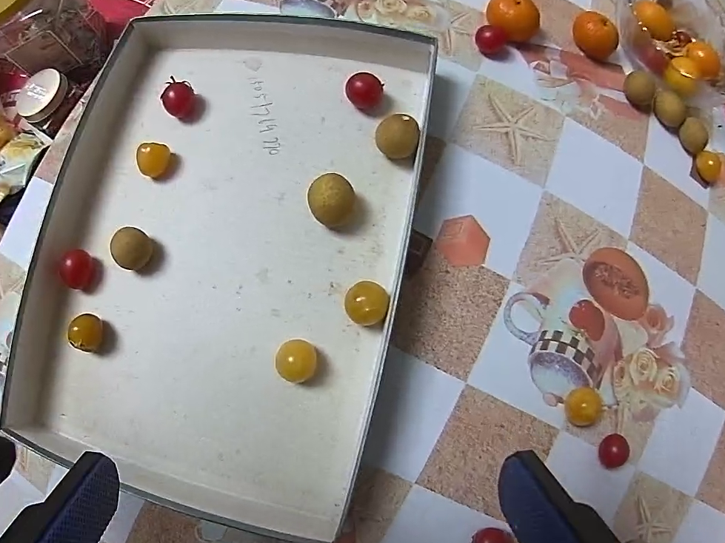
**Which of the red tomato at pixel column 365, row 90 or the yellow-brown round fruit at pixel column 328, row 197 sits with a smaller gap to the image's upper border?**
the red tomato

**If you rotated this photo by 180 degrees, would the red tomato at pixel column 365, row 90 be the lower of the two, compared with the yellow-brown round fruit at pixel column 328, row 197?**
yes

